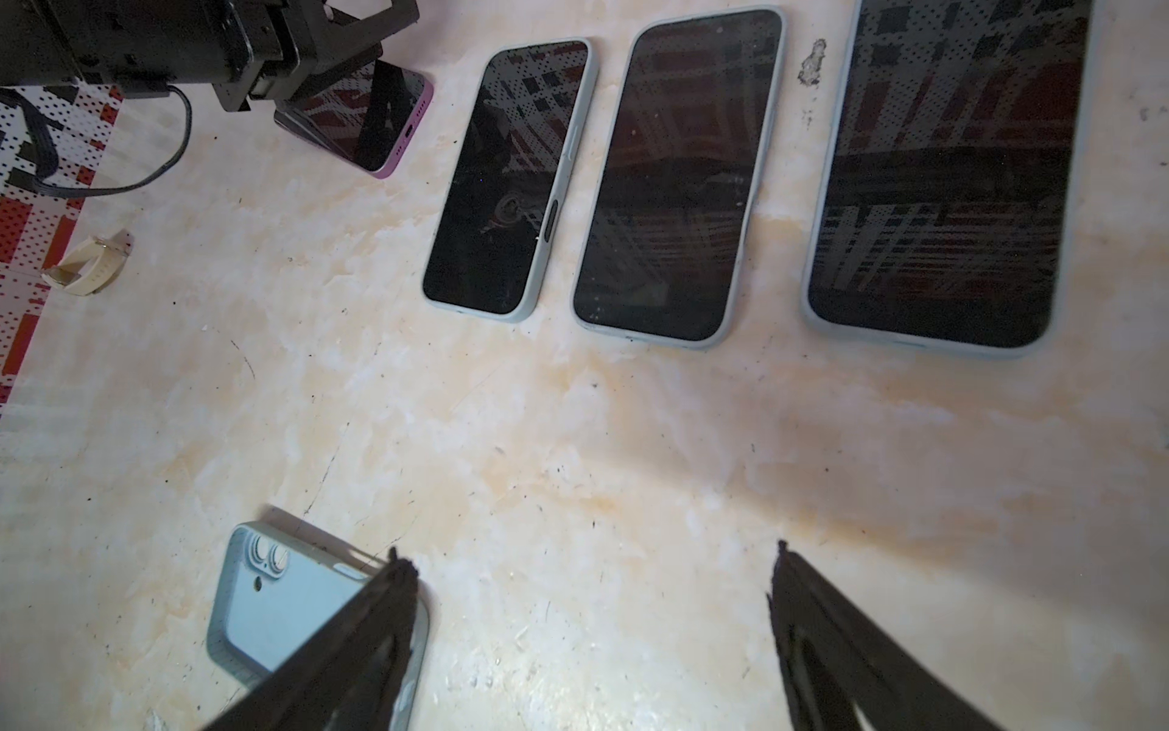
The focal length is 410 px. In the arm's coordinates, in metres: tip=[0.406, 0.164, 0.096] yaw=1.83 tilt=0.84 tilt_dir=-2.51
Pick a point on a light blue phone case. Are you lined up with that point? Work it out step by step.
Light blue phone case: pixel (284, 602)
Spot straight below the gripper: (661, 546)
Error right in the image ≈ -0.221 m
Error up in the image ≈ -0.035 m
Image right, in the arm's axes = (cos(yaw), sin(yaw)) = (cos(1.83), sin(1.83)) = (-0.256, 0.967)
Image up, in the arm's axes = (-sin(yaw), cos(yaw)) = (-0.967, -0.256)
Move = error right * image right + error up * image up = -0.221 * (-0.256, 0.967) + (-0.035) * (-0.967, -0.256) = (0.090, -0.205) m
Target = tip + move = (0.406, 0.164) + (0.090, -0.205) = (0.496, -0.041) m
Distance to move = sqrt(0.090^2 + (-0.205)^2) = 0.224 m
Lined up (within 0.02 m)? 0.224 >= 0.02, so no
